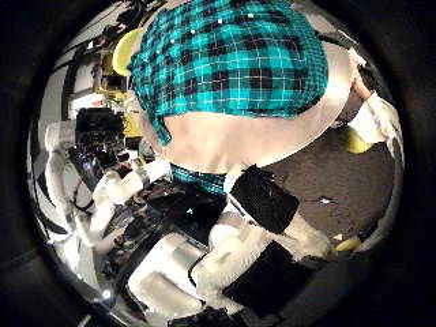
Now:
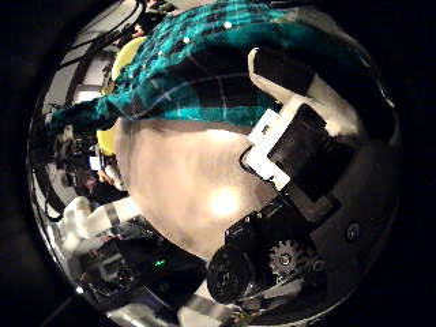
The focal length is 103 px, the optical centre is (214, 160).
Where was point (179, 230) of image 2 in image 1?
[206, 155]
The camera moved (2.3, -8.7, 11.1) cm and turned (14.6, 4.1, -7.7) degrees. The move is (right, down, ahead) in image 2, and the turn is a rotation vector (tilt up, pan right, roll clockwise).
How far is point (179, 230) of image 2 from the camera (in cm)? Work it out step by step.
In image 1: (206, 155)
Lens distortion: too large to triangulate
Depth: about 17.5 cm
